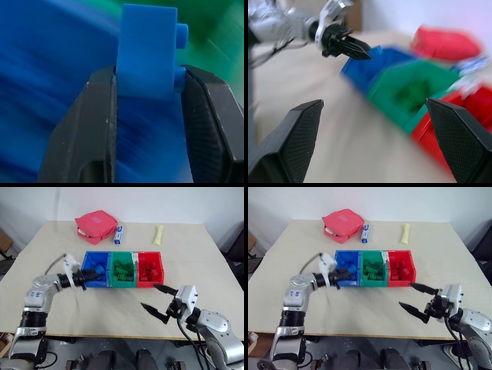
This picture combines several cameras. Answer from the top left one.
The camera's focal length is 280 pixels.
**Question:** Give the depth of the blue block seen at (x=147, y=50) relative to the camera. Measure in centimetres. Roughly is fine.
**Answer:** About 9 cm.

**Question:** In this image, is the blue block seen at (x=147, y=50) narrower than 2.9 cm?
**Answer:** Yep.

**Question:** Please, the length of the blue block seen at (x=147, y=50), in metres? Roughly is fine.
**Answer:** About 0.03 m.

